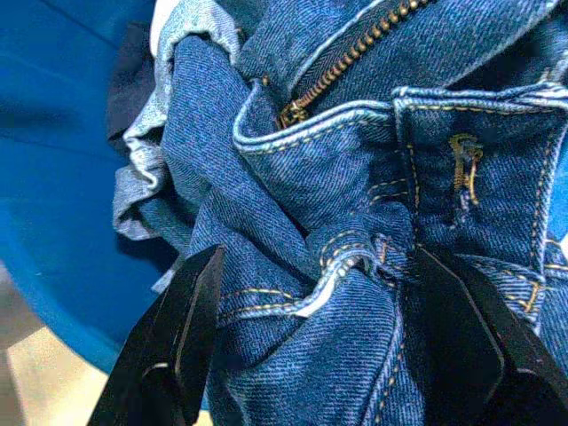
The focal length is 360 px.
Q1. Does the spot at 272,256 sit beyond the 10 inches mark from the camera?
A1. no

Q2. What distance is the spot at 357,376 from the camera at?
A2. 0.096 metres

